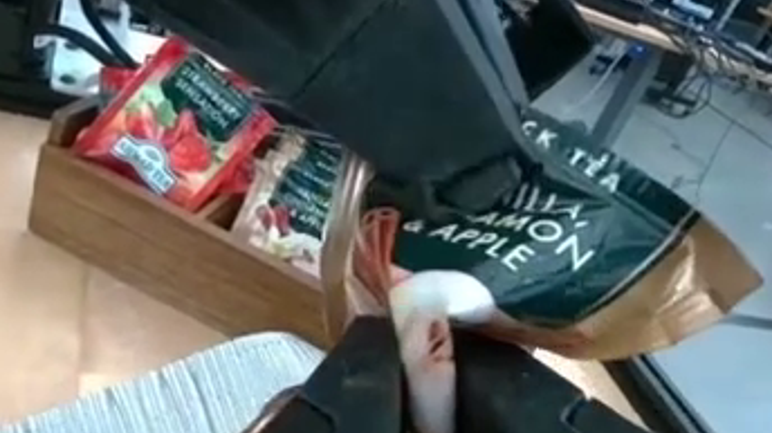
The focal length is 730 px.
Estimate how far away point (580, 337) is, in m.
0.09
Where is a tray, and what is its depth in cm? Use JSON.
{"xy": [144, 243], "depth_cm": 34.4}
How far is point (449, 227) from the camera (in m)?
0.10
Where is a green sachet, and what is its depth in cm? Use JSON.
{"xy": [584, 261], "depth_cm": 9.8}
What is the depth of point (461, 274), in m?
0.10
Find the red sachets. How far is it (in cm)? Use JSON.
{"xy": [176, 122], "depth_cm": 36.1}
